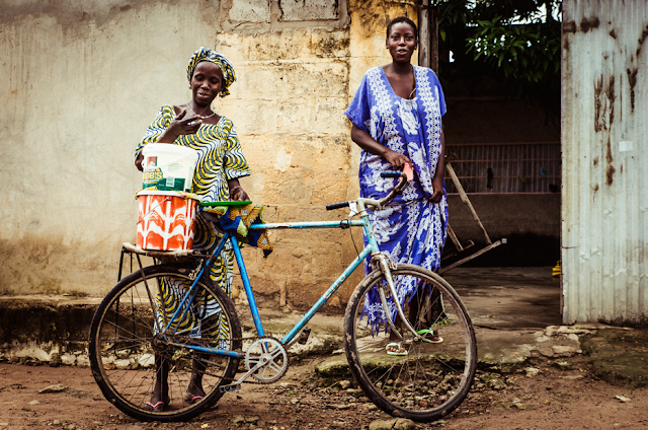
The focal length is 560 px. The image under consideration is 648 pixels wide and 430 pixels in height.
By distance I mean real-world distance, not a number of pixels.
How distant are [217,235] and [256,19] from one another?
2.16 meters

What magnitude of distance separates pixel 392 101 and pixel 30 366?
3.31 metres

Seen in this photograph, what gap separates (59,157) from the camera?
448 cm

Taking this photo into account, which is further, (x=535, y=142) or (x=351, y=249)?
(x=535, y=142)

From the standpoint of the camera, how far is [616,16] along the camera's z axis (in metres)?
3.82

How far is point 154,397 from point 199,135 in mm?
1320

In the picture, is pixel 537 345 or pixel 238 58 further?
pixel 238 58

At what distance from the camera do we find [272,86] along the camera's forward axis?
13.9 feet

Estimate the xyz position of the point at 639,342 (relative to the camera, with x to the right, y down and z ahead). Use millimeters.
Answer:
(1950, 786, 3492)

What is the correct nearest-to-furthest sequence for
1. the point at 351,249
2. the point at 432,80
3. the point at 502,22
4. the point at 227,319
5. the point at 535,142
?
1. the point at 227,319
2. the point at 432,80
3. the point at 351,249
4. the point at 502,22
5. the point at 535,142

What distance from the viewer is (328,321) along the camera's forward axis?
4.05 metres

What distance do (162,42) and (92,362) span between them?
2.66 meters

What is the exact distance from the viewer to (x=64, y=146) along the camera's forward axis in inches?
176

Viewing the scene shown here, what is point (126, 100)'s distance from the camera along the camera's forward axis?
441 cm

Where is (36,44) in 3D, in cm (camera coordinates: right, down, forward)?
(-229, -136, 450)

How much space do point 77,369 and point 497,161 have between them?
24.9 ft

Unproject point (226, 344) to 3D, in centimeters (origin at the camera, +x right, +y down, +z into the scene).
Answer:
(-47, 63, 274)

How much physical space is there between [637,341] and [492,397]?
116cm

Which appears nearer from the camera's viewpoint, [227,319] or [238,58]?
[227,319]

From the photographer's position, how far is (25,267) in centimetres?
450

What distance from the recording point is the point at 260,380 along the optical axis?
2609 millimetres

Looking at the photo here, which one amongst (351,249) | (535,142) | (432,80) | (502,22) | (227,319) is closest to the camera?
(227,319)

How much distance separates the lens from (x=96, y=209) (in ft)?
14.5
